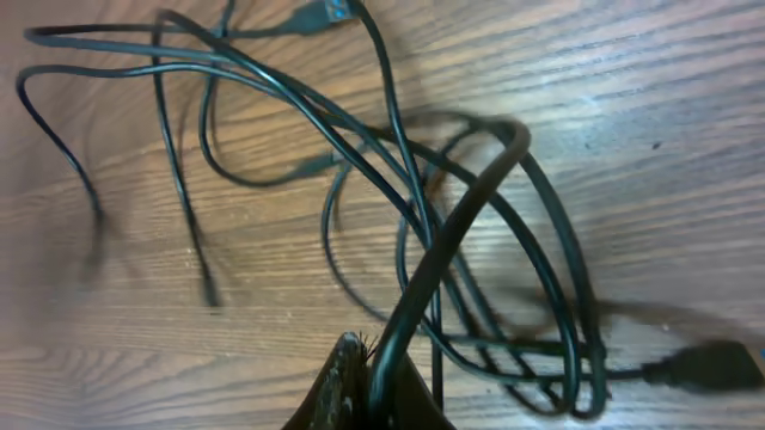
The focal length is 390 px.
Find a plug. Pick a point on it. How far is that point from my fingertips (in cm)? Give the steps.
Where the fingertips would meet: pixel (378, 355), depth ≈ 9.5 cm
Plug: pixel (713, 368), depth ≈ 15.0 cm
Forward = object depth - fingertip depth = 15.0 - 9.5 = 5.5 cm
Right of the fingertips ≈ 13.1 cm
Down from the fingertips ≈ 2.6 cm
Straight-line distance = sqrt(forward^2 + right^2 + down^2) = sqrt(5.5^2 + 13.1^2 + 2.6^2) = 14.4 cm
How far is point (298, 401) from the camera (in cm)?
24.9
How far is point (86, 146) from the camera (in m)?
0.33
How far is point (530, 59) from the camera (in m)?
0.17
